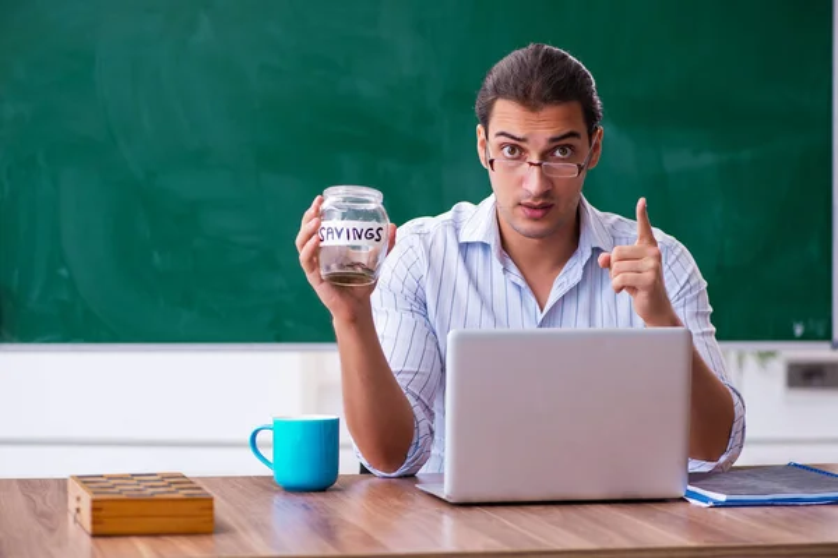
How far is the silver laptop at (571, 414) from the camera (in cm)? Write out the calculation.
Endpoints: (417, 476), (687, 472)
Actual size ≈ 33.8 cm
Apparent size = √((687 − 417)² + (476 − 472)²) = 270 px
Focal length ≈ 2120 px
Distance = focal length × actual size ÷ apparent size = 2120 × 33.8 ÷ 270 = 265.4 cm
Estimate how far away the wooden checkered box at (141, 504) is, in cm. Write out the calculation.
Endpoints: (68, 505), (213, 502)
Actual size ≈ 17.2 cm
Apparent size = √((213 − 68)² + (505 − 502)²) = 145 px
Distance = focal length × actual size ÷ apparent size = 2120 × 17.2 ÷ 145 = 251.5 cm
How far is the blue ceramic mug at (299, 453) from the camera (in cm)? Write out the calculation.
Endpoints: (248, 446), (339, 446)
Actual size ≈ 12.0 cm
Apparent size = 339 − 248 = 91 px
Distance = focal length × actual size ÷ apparent size = 2120 × 12.0 ÷ 91 = 279.6 cm
